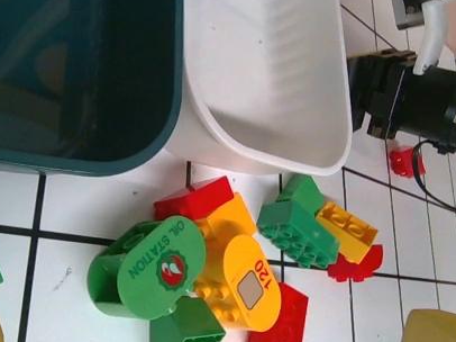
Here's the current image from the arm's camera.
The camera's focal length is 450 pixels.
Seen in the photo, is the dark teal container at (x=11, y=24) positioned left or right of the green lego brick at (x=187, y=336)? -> left
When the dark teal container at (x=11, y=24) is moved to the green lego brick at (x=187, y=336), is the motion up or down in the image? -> down
